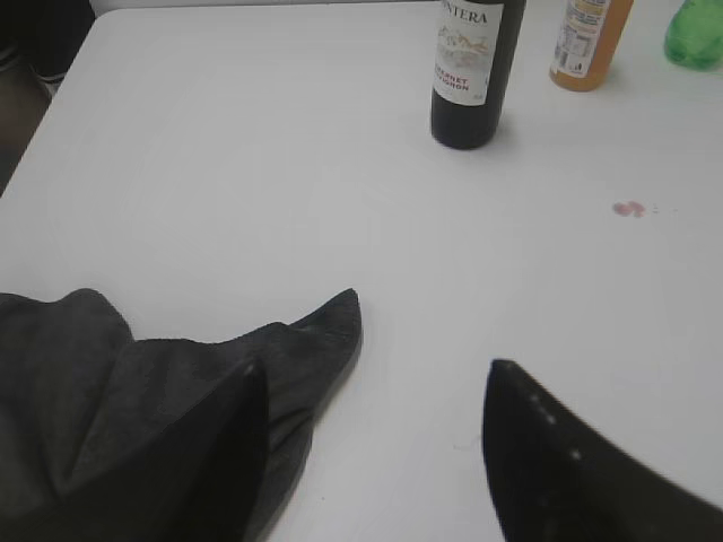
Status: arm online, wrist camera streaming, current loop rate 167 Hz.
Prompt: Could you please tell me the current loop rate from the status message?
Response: The current loop rate is 167 Hz.

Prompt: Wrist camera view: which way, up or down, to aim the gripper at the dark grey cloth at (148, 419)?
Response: down

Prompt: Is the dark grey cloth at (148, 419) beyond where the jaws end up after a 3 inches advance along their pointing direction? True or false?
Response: true

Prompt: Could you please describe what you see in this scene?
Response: A pale, mostly empty tabletop has a crumpled dark grey cloth lying on its left side. Along the far side stand a dark wine bottle with a cream label, an orange-brown container with a label, and part of a green object. There is a small reddish mark on the surface at the right, and two dark, blurry gripper fingers show at the bottom.

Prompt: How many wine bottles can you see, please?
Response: One wine bottle.

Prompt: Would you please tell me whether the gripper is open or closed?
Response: The gripper is open, with a clear gap between its fingers.

